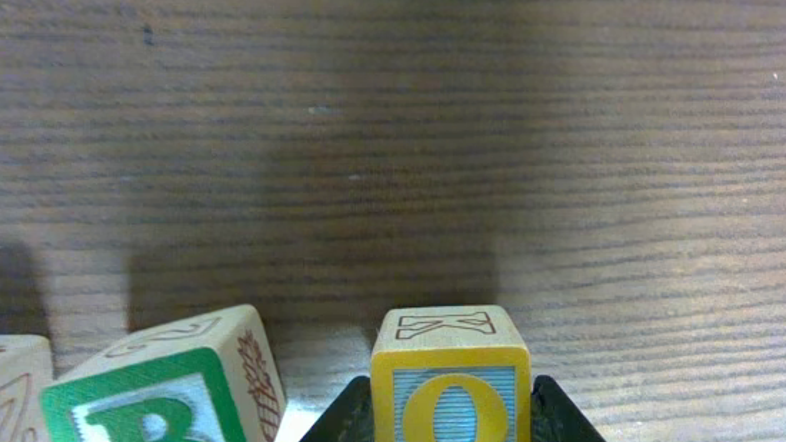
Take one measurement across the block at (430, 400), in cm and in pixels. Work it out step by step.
Actual size ≈ 2.7 cm
Edge pixels: (373, 402), (529, 399)
Size in the image = √((529 - 373)² + (402 - 399)²) = 156 px
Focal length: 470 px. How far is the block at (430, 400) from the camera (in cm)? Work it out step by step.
Distance from the camera = focal length · actual size / size in the image = 470 · 2.7 / 156 = 8.1 cm
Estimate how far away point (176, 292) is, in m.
0.11
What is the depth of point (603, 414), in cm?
12.8
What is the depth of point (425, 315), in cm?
10.6
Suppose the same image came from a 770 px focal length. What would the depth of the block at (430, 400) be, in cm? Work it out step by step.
Distance from the camera = focal length · actual size / size in the image = 770 · 2.7 / 156 = 13.3 cm
